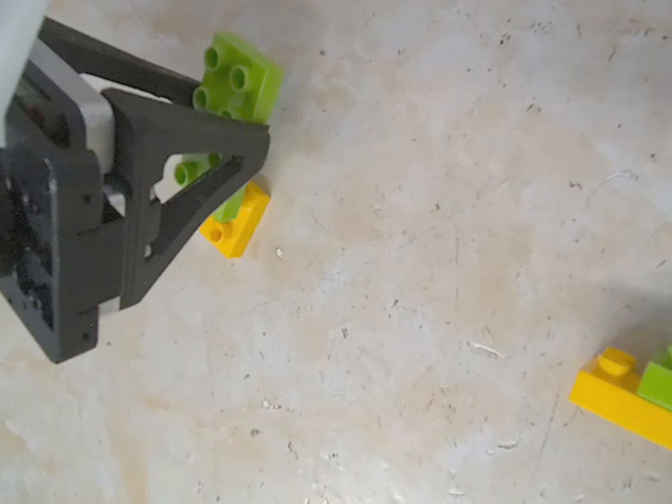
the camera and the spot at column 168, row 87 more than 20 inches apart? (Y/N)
N.
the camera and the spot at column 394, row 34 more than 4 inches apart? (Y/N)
Y.
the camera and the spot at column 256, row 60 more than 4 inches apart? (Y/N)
Y.
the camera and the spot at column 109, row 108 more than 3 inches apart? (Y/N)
Y.
